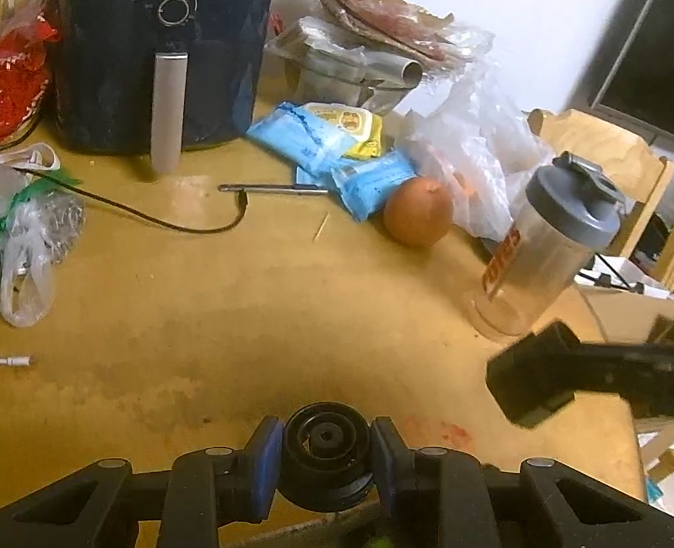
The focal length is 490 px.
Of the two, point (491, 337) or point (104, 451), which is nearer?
point (104, 451)

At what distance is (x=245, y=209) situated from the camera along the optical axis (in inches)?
18.65

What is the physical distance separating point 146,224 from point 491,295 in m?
0.320

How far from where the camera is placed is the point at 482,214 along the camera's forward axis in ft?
1.660

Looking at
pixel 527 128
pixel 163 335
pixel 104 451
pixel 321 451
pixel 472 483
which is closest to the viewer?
pixel 472 483

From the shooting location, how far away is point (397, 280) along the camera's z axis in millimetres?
453

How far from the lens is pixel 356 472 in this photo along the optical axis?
0.412ft

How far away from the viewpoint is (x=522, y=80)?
0.869 m

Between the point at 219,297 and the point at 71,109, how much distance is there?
27.5 centimetres

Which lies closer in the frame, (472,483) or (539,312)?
(472,483)

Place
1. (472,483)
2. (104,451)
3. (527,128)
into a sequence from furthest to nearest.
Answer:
(527,128) → (104,451) → (472,483)

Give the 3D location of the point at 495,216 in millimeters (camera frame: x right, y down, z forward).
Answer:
(167, -63, 494)

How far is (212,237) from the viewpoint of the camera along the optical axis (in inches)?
17.20

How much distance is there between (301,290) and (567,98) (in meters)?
0.838

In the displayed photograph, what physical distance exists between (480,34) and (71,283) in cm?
54.2

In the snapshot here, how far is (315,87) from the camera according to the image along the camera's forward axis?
557 mm

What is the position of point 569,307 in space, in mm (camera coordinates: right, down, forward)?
(263, 33, 505)

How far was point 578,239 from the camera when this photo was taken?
331 millimetres

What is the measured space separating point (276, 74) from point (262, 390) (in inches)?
17.74

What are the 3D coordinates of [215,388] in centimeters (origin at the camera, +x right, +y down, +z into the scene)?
(-8.3, 7.8, 32.1)

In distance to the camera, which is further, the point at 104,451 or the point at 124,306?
the point at 124,306

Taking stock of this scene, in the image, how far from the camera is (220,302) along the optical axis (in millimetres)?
382

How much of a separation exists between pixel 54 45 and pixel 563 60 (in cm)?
90.3
